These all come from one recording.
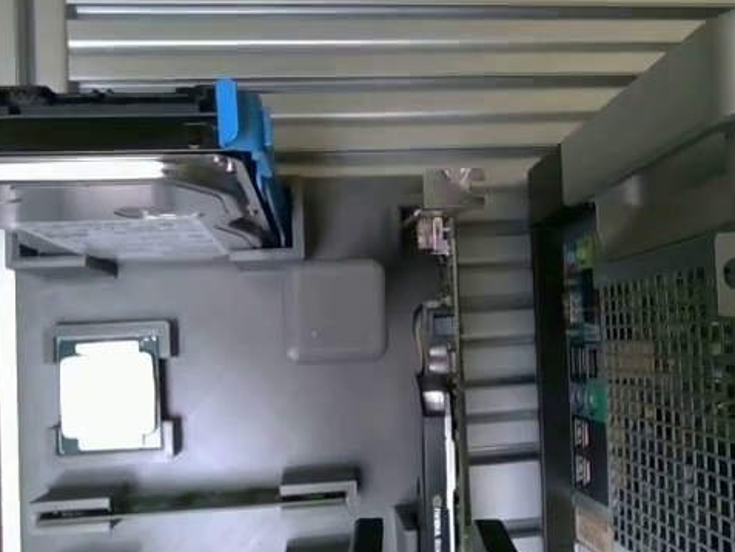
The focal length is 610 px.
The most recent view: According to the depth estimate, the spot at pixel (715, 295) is 17cm from the camera.
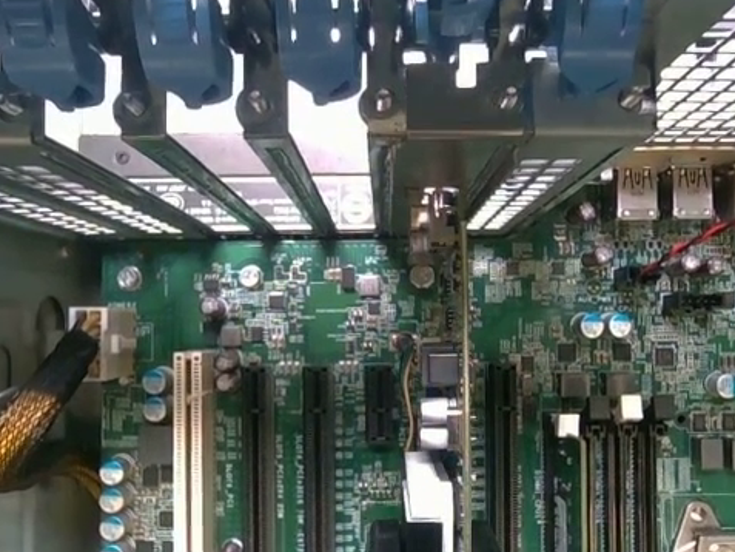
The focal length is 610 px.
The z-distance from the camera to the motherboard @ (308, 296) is 21cm.
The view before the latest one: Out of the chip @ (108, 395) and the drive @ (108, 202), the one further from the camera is the chip.
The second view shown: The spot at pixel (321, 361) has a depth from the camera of 21cm.
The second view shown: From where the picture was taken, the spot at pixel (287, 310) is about 21cm away.
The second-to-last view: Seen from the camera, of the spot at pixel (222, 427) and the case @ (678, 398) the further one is the spot at pixel (222, 427).
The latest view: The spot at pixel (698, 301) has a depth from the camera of 20cm.
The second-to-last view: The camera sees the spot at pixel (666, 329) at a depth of 21cm.
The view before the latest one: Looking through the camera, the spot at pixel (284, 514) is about 28cm away.
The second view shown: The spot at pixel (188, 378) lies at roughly 19cm from the camera.
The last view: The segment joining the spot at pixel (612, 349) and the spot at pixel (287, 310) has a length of 11cm.
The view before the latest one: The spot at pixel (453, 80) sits 33cm from the camera.
